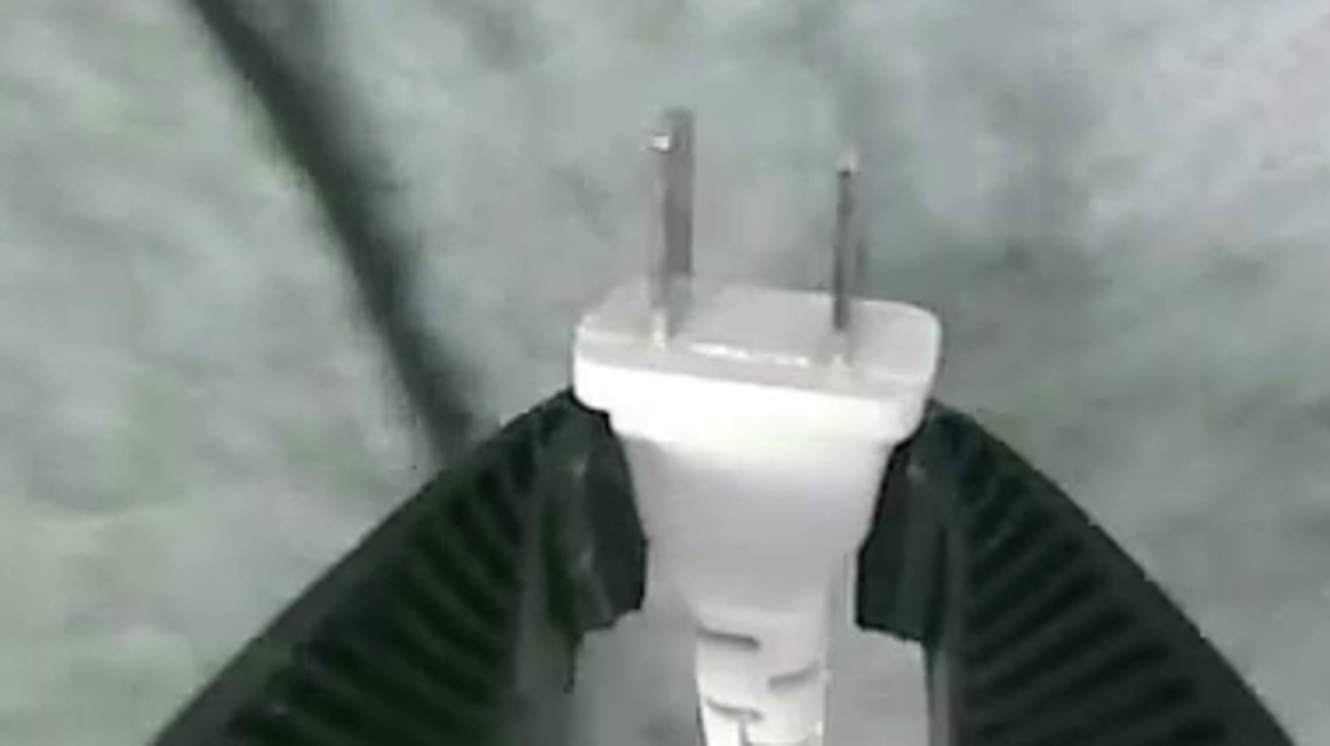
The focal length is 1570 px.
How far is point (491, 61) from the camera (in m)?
0.123
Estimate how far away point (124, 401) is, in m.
0.147
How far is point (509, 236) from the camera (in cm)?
13.2
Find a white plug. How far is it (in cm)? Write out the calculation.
Pixel: (757, 401)
Endpoints: (584, 403), (875, 493)
Size in pixels = sqrt((875 - 584)**2 + (493 - 403)**2) = 305 px
Physical size ~ 2.3 cm
Distance = focal length * physical size / size in pixels = 1570 * 2.3 / 305 = 11.8 cm
